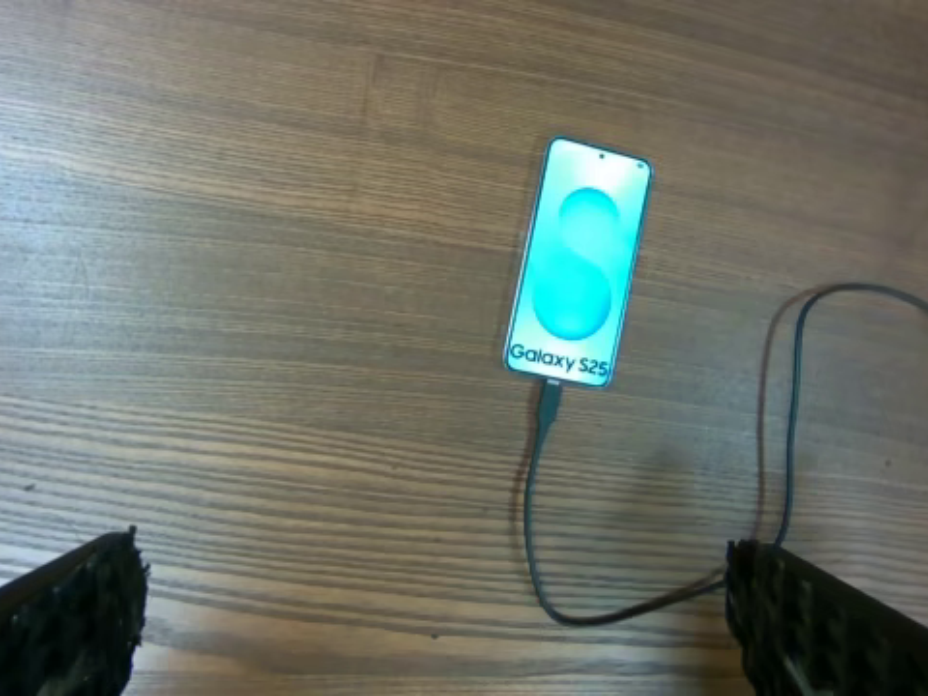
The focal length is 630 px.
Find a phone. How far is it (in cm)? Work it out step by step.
Position in the image: (582, 244)
Opposite edges: (556, 377), (601, 150)
Size in the image = √((601 - 556)² + (377 - 150)²) = 231 px
Real size ≈ 14.3 cm
Distance from the camera = focal length · real size / size in the image = 630 · 14.3 / 231 = 39.0 cm
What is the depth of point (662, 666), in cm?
42.0
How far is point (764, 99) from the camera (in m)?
0.415
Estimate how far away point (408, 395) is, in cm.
37.9
